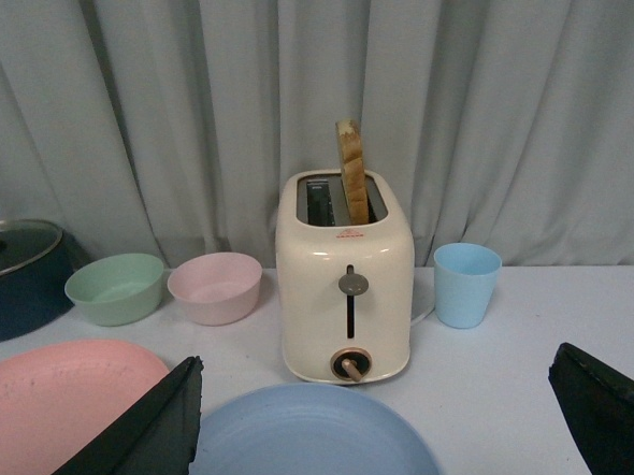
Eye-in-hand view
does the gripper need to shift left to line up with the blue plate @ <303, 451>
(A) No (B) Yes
(B)
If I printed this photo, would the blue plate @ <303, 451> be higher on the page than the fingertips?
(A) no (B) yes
(A)
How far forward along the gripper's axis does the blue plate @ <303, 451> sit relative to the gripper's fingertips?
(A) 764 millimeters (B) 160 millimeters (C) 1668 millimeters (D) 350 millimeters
(B)
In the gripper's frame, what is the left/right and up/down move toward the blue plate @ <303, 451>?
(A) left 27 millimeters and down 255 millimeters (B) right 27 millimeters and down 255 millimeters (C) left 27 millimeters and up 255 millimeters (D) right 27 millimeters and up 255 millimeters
(A)
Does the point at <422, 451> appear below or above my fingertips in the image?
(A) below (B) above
(A)
